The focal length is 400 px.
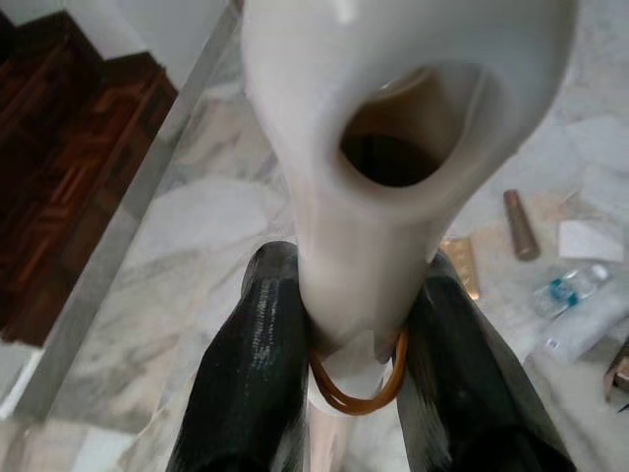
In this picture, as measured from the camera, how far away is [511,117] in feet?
0.23

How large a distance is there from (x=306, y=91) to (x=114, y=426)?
104.4 centimetres

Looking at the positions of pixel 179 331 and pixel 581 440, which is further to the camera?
pixel 179 331

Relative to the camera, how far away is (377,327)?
70mm

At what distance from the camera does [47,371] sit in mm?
978

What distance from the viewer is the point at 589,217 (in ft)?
2.67

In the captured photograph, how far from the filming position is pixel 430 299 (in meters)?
0.07

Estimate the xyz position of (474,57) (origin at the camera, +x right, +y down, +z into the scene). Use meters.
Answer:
(0.025, -0.029, 0.064)

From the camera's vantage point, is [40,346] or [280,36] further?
[40,346]

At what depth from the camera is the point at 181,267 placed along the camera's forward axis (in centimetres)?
108.3

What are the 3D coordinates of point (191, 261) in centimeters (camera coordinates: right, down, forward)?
(-34.4, 6.9, 108.5)

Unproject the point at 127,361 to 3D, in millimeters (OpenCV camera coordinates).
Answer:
(-465, 306, 973)

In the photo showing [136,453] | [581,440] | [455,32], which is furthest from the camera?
[136,453]

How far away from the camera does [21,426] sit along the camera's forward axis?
0.99 meters

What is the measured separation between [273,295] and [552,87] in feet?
0.20

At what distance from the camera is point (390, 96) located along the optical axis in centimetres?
7.6

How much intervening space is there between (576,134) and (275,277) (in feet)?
3.53

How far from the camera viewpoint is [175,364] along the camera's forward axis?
3.037 ft

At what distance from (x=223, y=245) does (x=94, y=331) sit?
409 mm

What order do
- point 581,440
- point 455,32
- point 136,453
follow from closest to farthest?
point 455,32, point 581,440, point 136,453

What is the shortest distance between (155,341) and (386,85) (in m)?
1.03

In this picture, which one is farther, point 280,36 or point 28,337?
point 28,337
